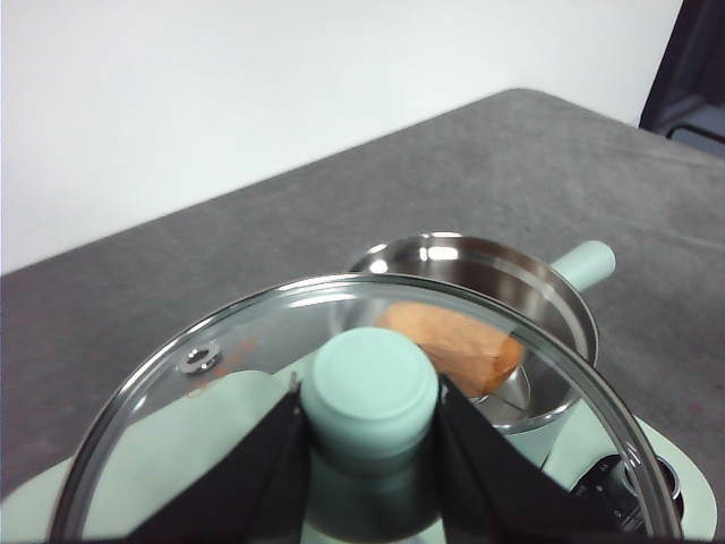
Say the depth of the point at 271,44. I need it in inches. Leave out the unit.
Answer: 23.2
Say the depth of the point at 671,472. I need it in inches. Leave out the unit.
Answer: 12.2
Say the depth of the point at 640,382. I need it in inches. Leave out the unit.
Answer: 17.7
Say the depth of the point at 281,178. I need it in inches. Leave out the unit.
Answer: 26.7
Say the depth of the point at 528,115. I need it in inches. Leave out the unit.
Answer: 33.4
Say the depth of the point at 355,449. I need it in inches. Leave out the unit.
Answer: 4.0
